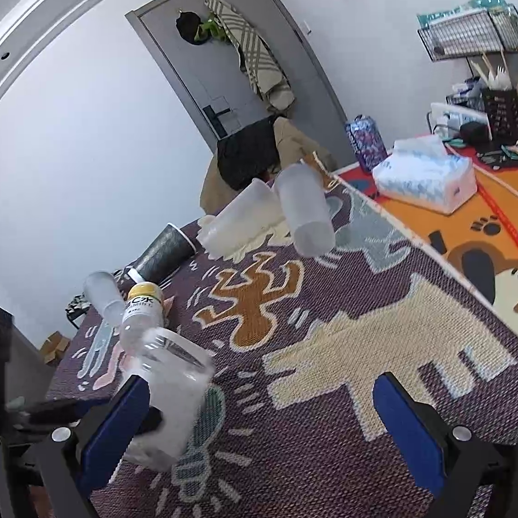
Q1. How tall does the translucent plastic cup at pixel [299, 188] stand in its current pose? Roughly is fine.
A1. 7 cm

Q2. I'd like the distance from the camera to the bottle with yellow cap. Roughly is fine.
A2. 37 cm

